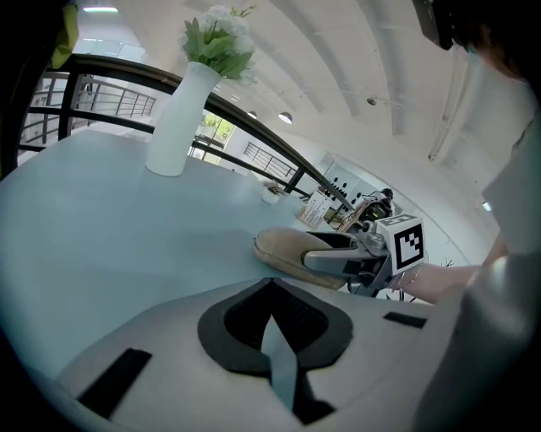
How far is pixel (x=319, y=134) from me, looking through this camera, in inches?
Looks like 149.3 in.
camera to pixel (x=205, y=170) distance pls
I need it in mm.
Estimated at 372 mm.
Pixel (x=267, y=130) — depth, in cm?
Roughly 59.4 cm.
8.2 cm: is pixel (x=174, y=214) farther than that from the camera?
Yes.
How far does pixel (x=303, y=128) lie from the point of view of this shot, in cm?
I'd say 416.5 cm.
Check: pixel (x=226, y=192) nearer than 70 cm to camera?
Yes.
